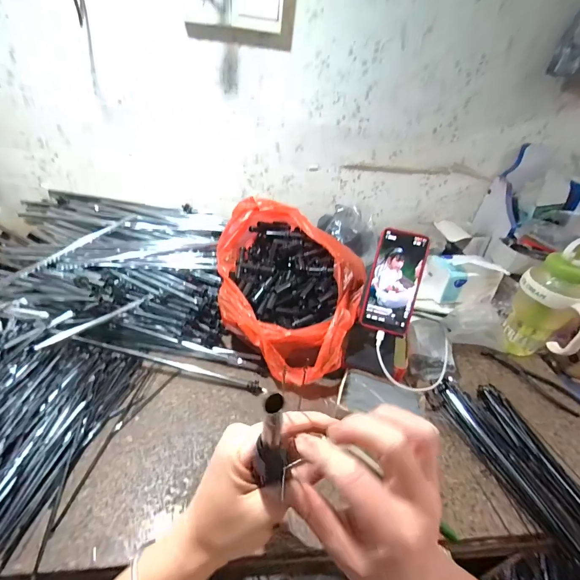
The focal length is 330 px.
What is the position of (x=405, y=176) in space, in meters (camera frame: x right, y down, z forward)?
(0.283, -0.277, 0.814)

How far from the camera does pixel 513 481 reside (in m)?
0.466

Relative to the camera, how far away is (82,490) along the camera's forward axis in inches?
16.08

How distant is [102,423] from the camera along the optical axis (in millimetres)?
472

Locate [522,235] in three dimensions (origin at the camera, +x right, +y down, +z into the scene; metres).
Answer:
(0.539, -0.127, 0.773)

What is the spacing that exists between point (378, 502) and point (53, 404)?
480 millimetres

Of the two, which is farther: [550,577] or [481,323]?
[550,577]

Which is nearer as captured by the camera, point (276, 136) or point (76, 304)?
point (76, 304)

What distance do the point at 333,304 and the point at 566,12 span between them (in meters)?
0.788

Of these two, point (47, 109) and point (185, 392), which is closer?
point (185, 392)

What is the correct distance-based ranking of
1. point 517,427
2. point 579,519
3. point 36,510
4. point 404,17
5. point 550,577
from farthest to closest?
point 550,577 > point 404,17 > point 517,427 > point 579,519 > point 36,510

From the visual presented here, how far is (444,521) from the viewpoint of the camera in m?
0.425

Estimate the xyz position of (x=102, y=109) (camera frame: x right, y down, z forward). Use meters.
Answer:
(-0.374, -0.360, 0.667)

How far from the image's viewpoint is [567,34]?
65.4cm

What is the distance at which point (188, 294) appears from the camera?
0.589 metres

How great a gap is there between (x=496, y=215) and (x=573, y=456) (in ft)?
1.836

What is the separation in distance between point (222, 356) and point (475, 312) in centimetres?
50.0

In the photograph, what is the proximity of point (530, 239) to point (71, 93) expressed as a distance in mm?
1000

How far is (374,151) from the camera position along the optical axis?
77.8 cm

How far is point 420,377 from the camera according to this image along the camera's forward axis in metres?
0.610

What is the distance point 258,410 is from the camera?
519mm

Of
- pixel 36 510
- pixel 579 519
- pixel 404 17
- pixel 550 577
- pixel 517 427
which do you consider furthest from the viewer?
pixel 550 577

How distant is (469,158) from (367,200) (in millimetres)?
260
